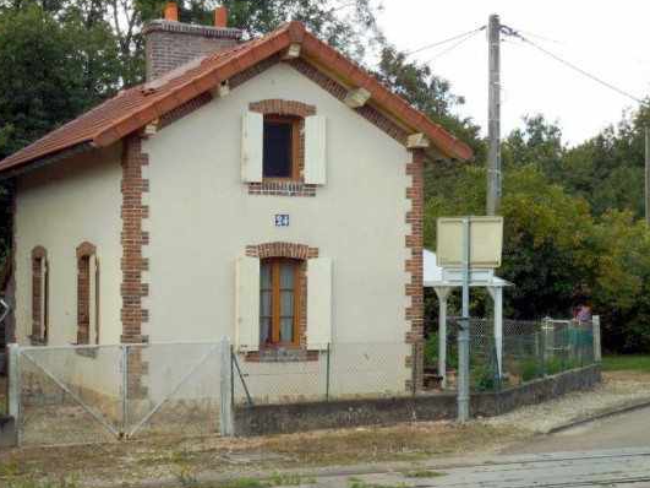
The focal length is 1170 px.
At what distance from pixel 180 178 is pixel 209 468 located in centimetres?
603

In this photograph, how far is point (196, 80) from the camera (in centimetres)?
1835

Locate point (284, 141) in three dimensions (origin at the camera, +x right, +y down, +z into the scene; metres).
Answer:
(-0.69, -1.74, 19.97)

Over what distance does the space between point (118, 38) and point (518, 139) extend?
4064 centimetres

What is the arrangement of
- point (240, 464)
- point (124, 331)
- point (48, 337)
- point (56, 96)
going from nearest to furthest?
point (240, 464)
point (124, 331)
point (48, 337)
point (56, 96)

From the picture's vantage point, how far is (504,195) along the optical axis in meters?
30.4

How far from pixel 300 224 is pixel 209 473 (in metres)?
6.76

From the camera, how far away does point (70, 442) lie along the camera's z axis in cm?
1566

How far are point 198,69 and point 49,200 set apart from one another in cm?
431

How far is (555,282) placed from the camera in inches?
1223

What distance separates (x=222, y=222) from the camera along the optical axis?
19.2 meters

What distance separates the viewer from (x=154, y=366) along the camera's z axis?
1801 centimetres

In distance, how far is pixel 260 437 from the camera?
54.9ft

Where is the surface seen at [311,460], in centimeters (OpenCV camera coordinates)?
(-17, 276, 1499)

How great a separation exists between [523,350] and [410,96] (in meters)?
28.7

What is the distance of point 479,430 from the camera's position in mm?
17825

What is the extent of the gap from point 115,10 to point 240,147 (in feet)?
74.1

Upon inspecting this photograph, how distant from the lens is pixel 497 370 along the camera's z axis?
772 inches

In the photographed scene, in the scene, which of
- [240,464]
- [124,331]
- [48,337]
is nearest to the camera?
[240,464]

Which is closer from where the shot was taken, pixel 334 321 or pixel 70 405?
pixel 70 405

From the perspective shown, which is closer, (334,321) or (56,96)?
(334,321)

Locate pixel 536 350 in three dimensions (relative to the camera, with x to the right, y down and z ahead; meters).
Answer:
(4.03, 2.02, 22.46)

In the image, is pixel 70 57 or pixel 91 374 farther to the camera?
pixel 70 57
